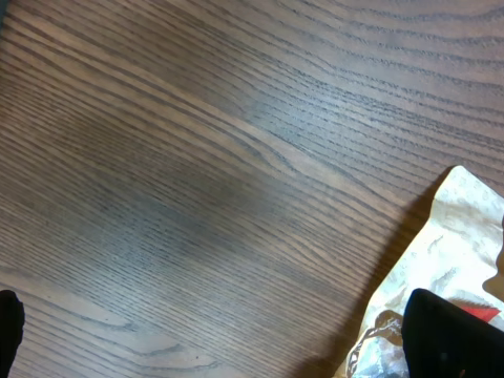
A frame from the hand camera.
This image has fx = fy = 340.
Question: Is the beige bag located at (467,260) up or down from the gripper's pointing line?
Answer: Move down.

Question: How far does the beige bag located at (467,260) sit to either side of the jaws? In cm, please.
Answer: Best guess: 15.0 centimetres right.

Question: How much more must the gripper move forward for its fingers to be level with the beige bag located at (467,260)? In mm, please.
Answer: About 83 millimetres.

